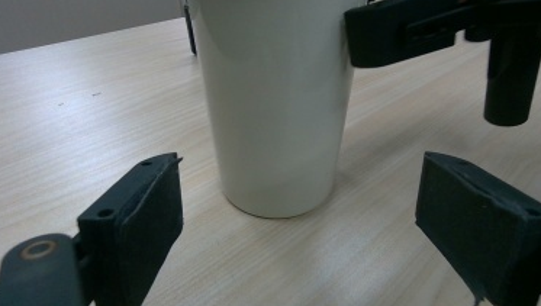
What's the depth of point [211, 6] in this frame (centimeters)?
~12.8 centimeters
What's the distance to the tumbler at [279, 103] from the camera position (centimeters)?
~14.8 centimeters
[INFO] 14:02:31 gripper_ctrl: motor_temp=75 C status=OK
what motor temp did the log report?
The log reported a motor temp of 75 C.
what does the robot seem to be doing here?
Reaching to grasp a cup-like object
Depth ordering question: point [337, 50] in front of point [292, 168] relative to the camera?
yes
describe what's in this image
Dark gripper parts are on either side of a pale, tapered, cup-like object standing on a light wood-look table.
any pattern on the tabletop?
Yes, it has a light wood-grain pattern.
